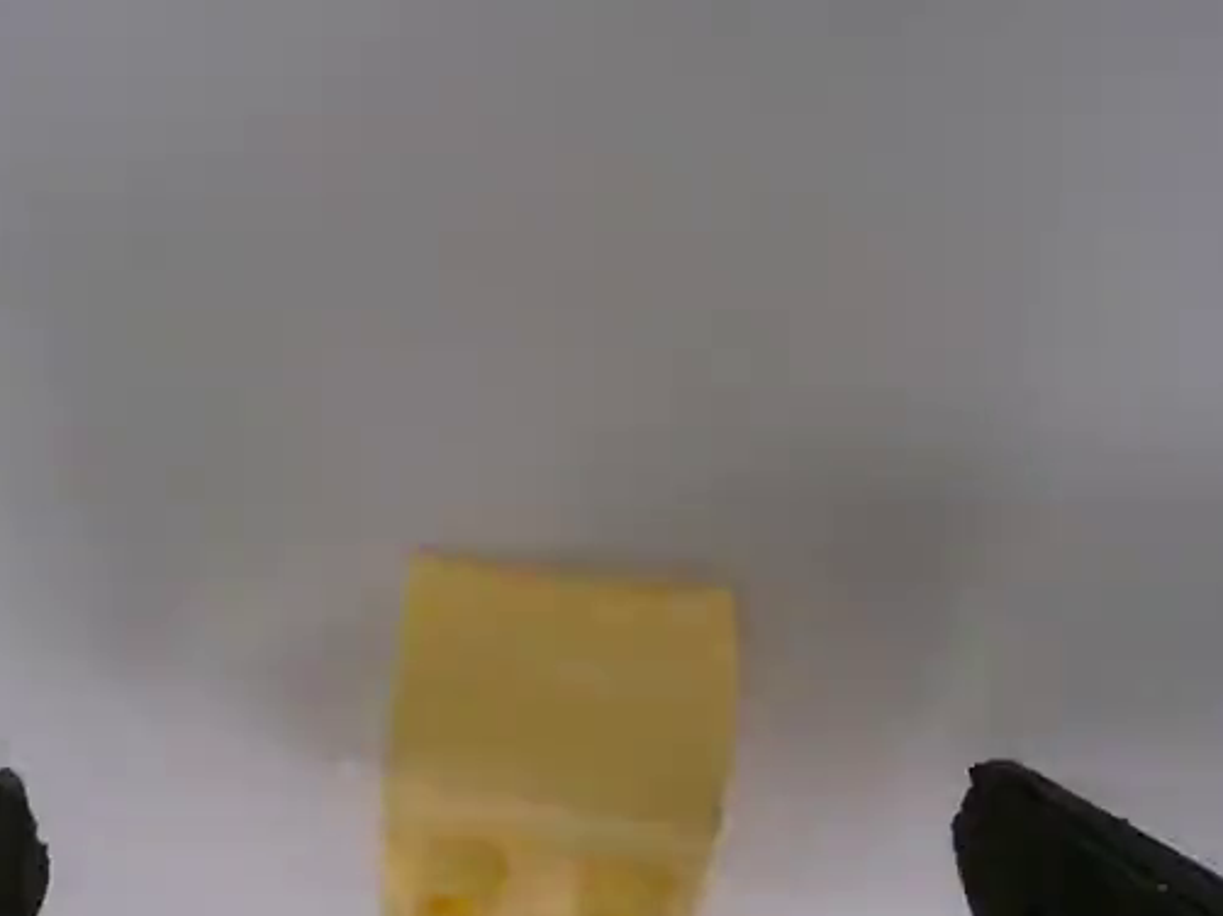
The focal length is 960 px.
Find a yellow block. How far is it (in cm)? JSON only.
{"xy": [561, 719], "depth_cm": 8.4}
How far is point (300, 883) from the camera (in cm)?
13.8
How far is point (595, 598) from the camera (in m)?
0.091
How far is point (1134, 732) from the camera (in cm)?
10.2
